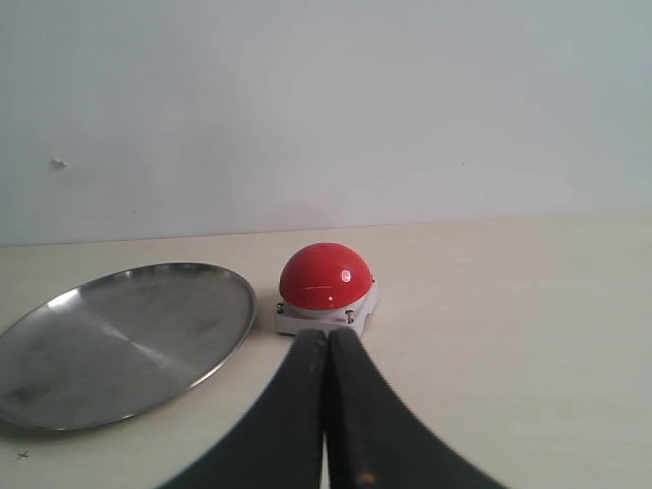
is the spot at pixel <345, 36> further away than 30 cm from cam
yes
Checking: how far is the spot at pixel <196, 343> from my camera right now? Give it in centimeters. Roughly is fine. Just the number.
50
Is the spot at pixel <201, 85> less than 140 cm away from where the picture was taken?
yes
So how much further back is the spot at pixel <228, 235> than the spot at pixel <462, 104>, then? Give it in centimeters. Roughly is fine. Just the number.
13
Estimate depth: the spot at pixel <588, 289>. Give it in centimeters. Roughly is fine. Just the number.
51
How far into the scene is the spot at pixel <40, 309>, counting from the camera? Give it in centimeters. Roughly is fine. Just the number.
55
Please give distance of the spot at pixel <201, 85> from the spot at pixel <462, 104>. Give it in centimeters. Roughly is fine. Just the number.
32
